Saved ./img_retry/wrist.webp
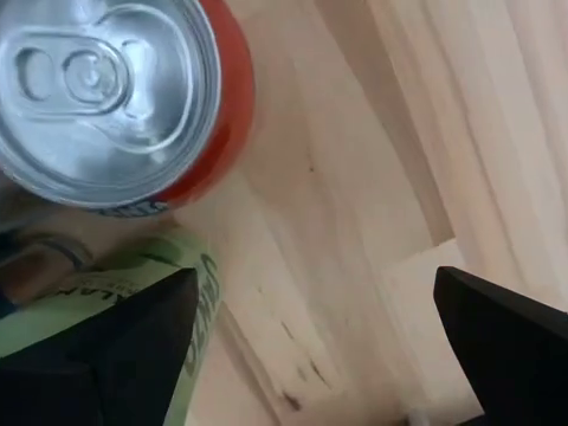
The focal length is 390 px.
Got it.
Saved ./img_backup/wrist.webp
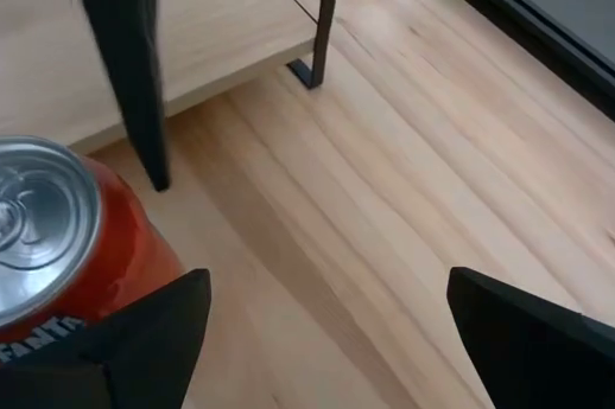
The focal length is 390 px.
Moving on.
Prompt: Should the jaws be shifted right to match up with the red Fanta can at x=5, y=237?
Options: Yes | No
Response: No

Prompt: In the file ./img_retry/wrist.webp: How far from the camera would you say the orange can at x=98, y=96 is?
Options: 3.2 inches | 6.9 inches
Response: 3.2 inches

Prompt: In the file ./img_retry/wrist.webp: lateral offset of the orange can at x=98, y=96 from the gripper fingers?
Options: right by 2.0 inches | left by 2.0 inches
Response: left by 2.0 inches

